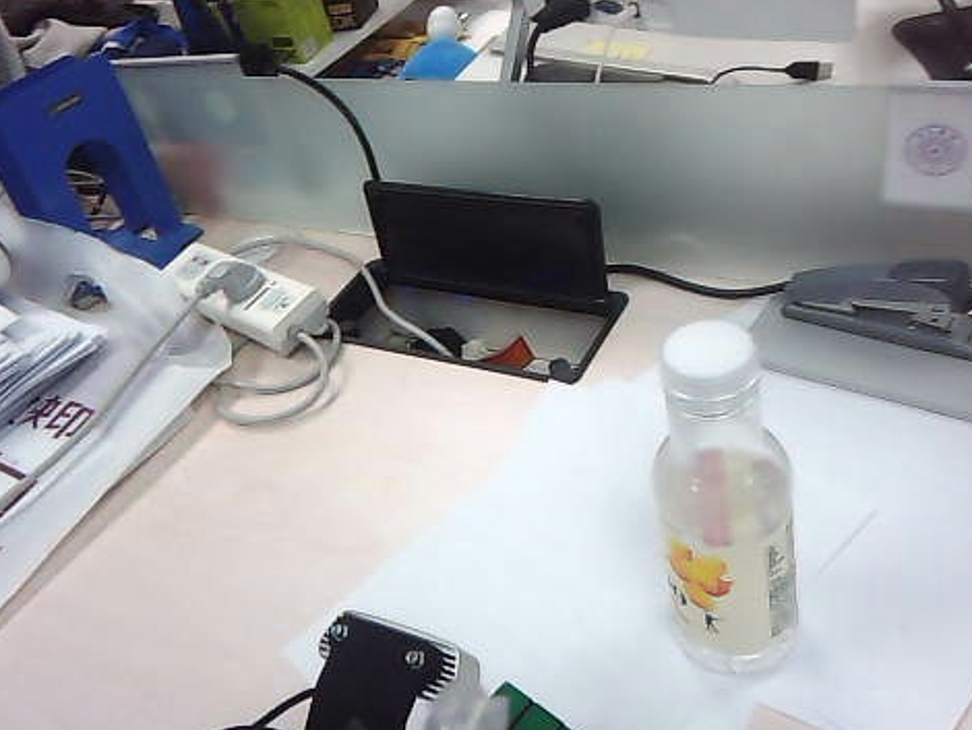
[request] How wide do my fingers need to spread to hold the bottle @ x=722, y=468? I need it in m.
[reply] about 0.059 m
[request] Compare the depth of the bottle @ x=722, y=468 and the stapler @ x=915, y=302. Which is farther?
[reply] the stapler
